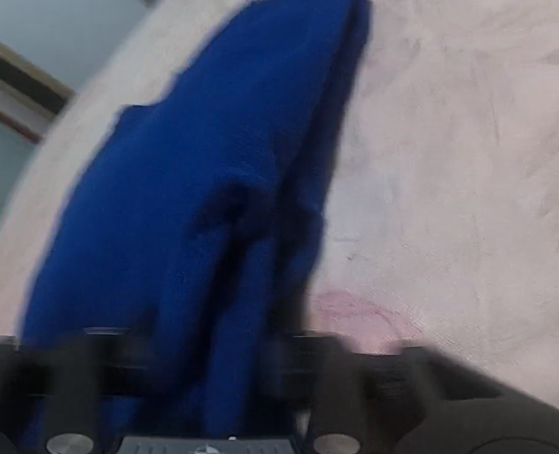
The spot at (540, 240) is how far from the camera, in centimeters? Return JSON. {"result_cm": 9.3}
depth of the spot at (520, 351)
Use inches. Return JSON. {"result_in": 3.4}
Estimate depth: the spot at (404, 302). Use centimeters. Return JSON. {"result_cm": 11.4}
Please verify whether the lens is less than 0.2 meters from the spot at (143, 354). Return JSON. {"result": true}
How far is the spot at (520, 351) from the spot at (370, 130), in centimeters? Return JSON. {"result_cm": 9.6}
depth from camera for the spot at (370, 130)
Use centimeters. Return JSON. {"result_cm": 15.7}
